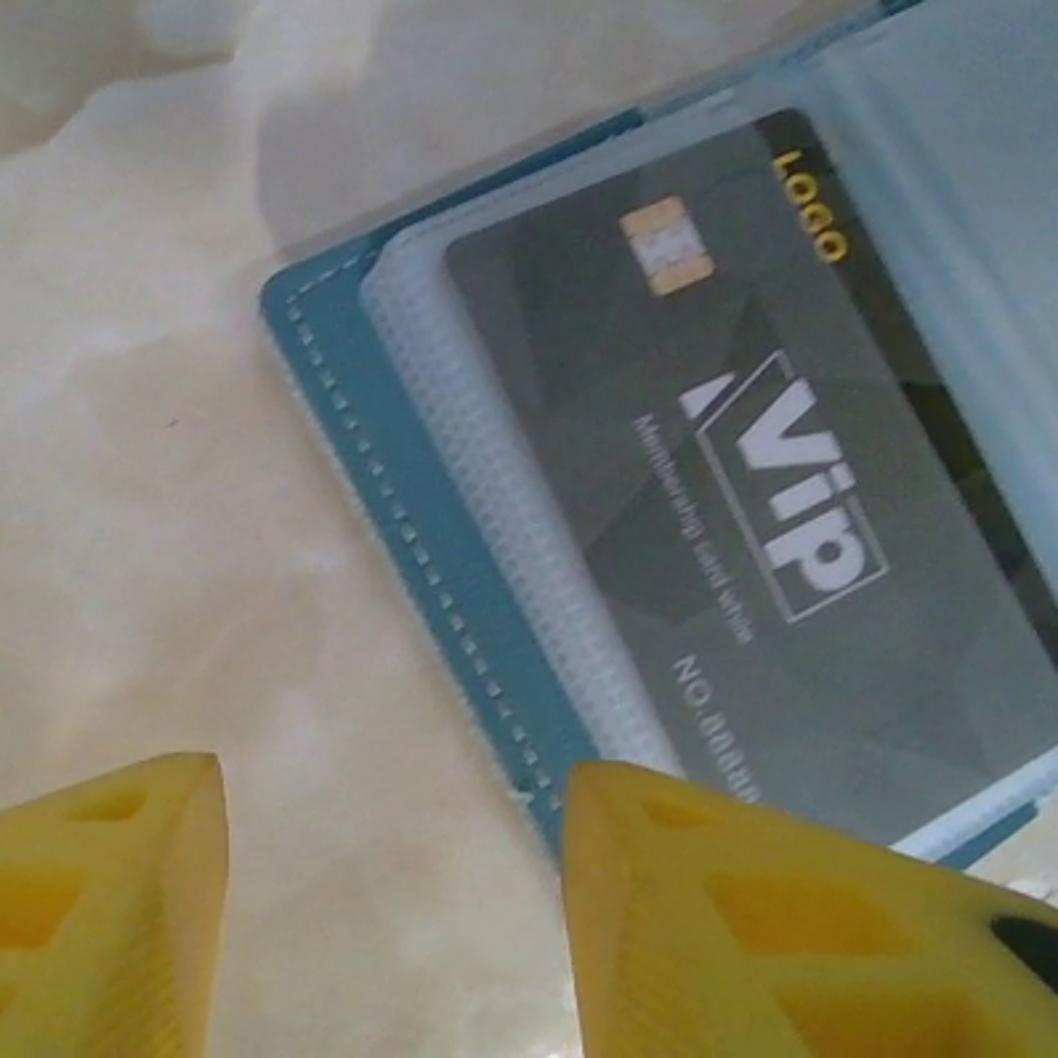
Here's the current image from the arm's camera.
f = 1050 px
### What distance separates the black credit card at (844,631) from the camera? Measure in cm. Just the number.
12.5

